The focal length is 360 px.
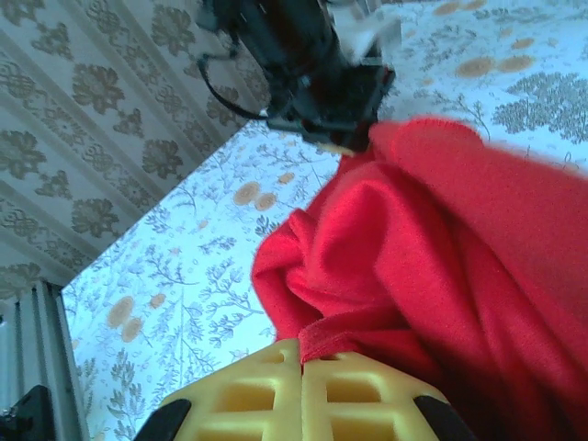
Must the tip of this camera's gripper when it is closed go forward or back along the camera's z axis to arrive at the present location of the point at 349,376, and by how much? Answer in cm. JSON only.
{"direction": "back", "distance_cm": 2.2}

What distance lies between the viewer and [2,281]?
52.1 centimetres

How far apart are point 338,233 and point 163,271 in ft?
1.183

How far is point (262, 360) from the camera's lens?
0.078m

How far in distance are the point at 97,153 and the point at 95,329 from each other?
26.5 centimetres

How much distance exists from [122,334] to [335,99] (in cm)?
32.8

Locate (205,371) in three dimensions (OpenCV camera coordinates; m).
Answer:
(-0.079, 0.131, 0.308)

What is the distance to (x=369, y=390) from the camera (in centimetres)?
7.2

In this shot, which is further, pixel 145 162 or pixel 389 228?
pixel 145 162

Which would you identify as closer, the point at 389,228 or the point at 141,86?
the point at 389,228

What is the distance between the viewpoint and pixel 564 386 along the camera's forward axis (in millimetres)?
77

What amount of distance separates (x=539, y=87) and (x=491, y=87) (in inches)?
1.72

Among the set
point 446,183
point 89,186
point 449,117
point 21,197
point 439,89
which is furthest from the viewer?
point 89,186

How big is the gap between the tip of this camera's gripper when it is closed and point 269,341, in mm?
217

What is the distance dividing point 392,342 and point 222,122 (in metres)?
0.600

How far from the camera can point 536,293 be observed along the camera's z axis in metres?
0.082

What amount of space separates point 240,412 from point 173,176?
60.4 cm

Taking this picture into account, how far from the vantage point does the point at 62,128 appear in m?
0.498

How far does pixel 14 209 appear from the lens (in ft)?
1.636

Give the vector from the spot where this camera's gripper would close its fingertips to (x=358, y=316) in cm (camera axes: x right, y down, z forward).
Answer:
(1.7, -0.8, 0.9)

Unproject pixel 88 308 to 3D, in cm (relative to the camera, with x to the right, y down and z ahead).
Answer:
(-26.2, 11.1, 44.7)

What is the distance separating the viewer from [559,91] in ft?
1.083

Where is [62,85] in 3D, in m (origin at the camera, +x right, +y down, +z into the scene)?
(-0.317, -0.182, 0.480)

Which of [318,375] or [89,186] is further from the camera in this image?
[89,186]

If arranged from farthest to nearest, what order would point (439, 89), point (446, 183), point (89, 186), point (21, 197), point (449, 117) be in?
point (89, 186) > point (21, 197) > point (439, 89) > point (449, 117) > point (446, 183)

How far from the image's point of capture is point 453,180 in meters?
0.098

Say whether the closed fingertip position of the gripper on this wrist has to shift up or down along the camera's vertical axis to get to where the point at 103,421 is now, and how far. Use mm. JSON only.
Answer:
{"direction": "down", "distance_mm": 148}
